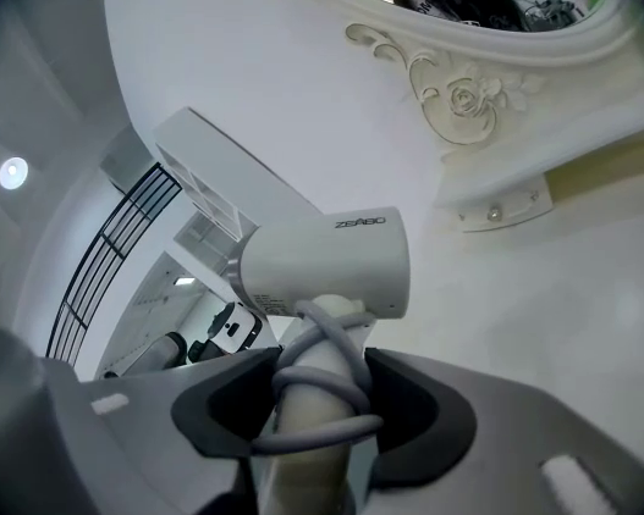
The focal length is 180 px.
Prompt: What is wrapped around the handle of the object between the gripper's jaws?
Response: Cord

Prompt: What depth would a depth sensor at the camera report for the point at (378, 219)? (Unit: inches) Digits only.
Response: 4.0

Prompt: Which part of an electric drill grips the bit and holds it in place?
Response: The chuck

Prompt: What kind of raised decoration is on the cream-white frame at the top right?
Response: It has a carved flower with curling scrolls and leaves.

Prompt: Range to the point at (446, 153)? (Unit: inches) Digits only.
Response: 11.5

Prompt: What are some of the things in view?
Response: Hair dryer, gripper jaws, ornate frame, black railing, ceiling light

Prompt: Tell me how far into the scene the hair dryer at (328, 266) sits, measured from the camera. (Unit: inches) Digits only.
Response: 4.0

Prompt: Under 200 in from the camera, the point at (245, 333)? Write 1 for yes and 0 for no.
Response: 1

